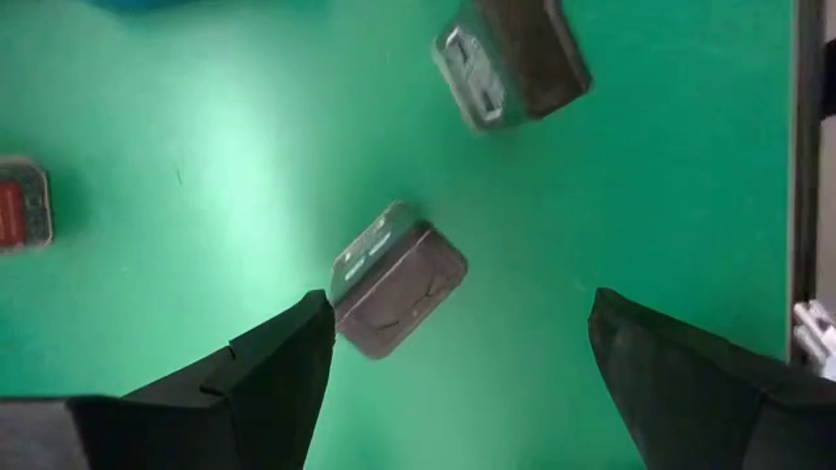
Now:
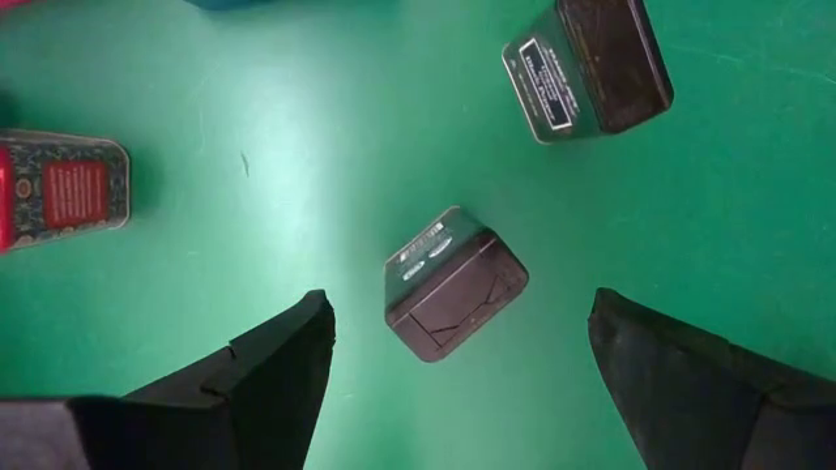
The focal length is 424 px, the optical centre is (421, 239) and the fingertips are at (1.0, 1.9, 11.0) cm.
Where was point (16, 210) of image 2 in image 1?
out of view
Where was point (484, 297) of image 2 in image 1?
[425, 289]
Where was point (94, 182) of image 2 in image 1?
[6, 204]
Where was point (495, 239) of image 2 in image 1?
[430, 231]
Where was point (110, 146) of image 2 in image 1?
[20, 166]
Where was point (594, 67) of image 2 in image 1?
[515, 55]
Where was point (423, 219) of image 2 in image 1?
[368, 217]
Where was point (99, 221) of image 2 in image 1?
[16, 244]
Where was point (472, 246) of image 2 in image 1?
[409, 239]
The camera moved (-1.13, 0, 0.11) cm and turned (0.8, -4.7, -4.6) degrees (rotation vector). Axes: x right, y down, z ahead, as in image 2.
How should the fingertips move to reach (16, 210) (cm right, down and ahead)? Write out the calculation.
In image 1: out of view, so can't triangulate
Depth by eye ≈ 15.9 cm
Right of the camera ≈ -15.4 cm
Down from the camera ≈ -1.1 cm
From the fingertips = (right, down, depth) − fingertips = (-15.4, -1.1, 15.9) − (1.0, 1.9, 11.0) = (-16.4, -3.0, 4.9) cm
Between the fingers? no
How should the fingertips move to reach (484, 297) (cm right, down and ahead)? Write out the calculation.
In image 1: (425, 289)
Lens distortion: small
With the camera's turn undone = (425, 289) rotated by (-0.8, 4.7, 4.6) degrees = (456, 297)
Disparity in x = 456 − 484 = -28 px
Pixels from centre = 456 − 421 = 35 px
Depth = (focal length × move right − pixels from centre × move ahead) / disparity = (424 × (-1.13) − 35 × 0.11) / (-28) = (-479.12 − 3.85) / (-28) = -482.97 / (-28) = 17.2 cm
Right of the camera = (x − centre x) × depth / focal length = (484 − 421) × 17.2 / 424 = 2.6 cm
Down from the camera = (y − centre y) × depth / focal length = (297 − 239) × 17.2 / 424 = 2.4 cm
From the fingertips = (right, down, depth) − fingertips = (2.6, 2.4, 17.2) − (1.0, 1.9, 11.0) = (1.6, 0.5, 6.2) cm
Between the fingers? no
